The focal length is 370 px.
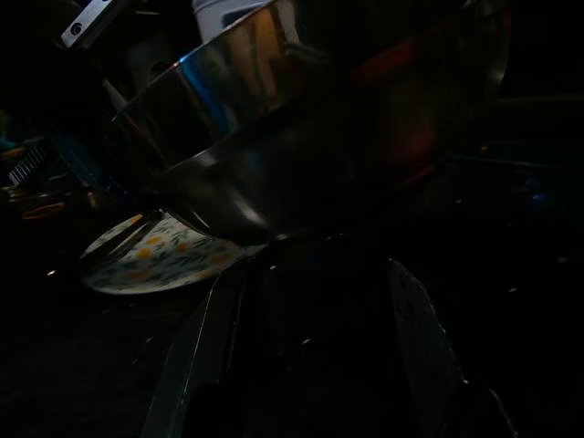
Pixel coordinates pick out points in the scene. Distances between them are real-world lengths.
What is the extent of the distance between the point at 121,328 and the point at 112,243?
0.143 meters

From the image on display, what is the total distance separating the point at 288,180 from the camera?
12.7 centimetres

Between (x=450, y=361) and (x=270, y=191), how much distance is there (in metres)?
0.080

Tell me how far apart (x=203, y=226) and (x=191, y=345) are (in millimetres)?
98

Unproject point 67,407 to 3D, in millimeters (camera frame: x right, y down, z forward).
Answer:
(-105, 94, 177)

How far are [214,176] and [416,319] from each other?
8.1cm

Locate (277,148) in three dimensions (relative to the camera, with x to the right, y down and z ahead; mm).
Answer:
(-3, -20, 119)

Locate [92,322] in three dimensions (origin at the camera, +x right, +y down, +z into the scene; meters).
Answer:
(-0.128, 0.074, 0.243)

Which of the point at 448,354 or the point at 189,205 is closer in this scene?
the point at 448,354

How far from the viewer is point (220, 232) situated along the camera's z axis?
0.526 feet

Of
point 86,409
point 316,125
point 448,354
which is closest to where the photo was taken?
point 448,354

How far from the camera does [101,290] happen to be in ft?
0.891

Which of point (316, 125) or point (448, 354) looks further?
point (316, 125)

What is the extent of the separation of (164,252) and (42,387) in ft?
0.472

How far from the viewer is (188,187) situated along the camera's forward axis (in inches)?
5.51

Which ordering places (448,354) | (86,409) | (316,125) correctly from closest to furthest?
(448,354) → (316,125) → (86,409)

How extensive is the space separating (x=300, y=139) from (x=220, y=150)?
27 mm

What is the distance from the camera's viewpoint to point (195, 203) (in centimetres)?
14.6

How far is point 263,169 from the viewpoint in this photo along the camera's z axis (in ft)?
0.408

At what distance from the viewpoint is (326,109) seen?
112 mm

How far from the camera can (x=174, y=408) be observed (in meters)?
0.058

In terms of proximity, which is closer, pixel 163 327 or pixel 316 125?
pixel 316 125

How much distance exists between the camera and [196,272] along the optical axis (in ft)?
0.896
